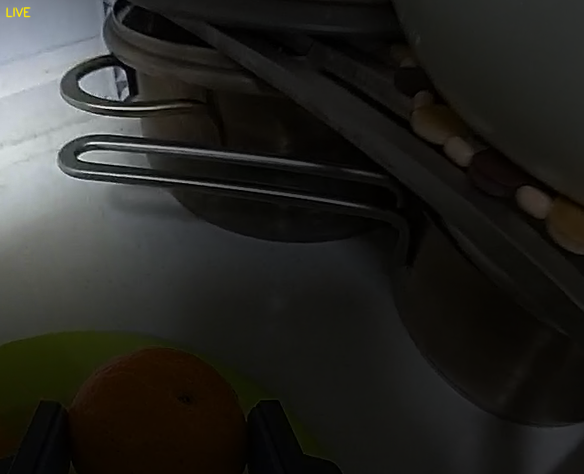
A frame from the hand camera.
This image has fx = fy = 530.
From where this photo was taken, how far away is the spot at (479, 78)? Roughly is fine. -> 125 millimetres
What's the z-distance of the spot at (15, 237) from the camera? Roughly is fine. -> 292 millimetres
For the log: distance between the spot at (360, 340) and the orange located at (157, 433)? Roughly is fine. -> 169 millimetres
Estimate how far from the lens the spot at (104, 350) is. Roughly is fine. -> 216 millimetres
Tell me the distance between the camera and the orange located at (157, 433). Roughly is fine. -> 99 millimetres
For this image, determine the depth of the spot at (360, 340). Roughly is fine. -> 257 millimetres
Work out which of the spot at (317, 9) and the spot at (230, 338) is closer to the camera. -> the spot at (317, 9)
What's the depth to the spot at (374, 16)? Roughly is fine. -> 205 millimetres
